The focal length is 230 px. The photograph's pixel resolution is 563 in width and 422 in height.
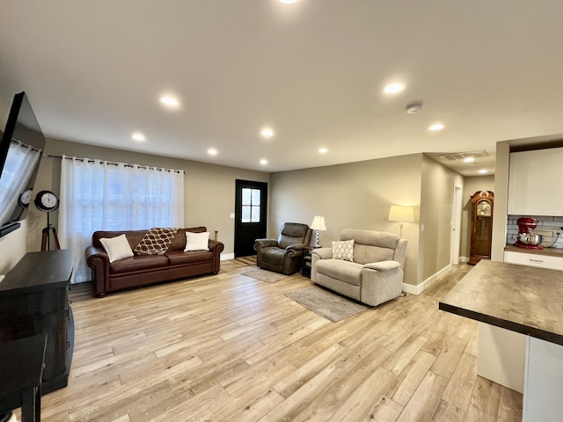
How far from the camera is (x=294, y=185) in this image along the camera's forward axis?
6.02 metres

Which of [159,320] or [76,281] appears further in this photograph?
[76,281]

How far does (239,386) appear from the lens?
1793 millimetres

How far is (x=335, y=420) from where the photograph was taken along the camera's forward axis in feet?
4.98

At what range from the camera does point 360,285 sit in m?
3.34

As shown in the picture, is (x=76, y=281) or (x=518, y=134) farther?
(x=76, y=281)

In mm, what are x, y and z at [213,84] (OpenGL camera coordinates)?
(-539, 999, -1832)

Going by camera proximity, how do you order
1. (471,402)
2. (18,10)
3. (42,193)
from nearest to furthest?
(18,10), (471,402), (42,193)

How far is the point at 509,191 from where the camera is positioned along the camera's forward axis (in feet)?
9.95

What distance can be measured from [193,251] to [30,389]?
364 cm

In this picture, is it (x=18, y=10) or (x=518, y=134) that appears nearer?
(x=18, y=10)

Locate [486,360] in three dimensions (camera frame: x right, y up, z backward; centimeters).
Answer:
(172, -125, -194)

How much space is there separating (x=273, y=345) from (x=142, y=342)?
1309 millimetres

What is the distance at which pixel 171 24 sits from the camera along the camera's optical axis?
122 cm

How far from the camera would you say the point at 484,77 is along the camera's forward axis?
1609 millimetres

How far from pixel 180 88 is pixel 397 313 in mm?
3587

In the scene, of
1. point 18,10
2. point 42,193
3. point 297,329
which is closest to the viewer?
point 18,10

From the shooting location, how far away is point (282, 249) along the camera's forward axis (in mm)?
5289

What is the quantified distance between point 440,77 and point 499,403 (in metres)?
2.40

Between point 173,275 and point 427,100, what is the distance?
169 inches

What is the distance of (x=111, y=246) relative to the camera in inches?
143

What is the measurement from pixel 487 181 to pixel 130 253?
7985mm

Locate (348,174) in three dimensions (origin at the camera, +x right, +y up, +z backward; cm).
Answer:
(140, 76, -482)
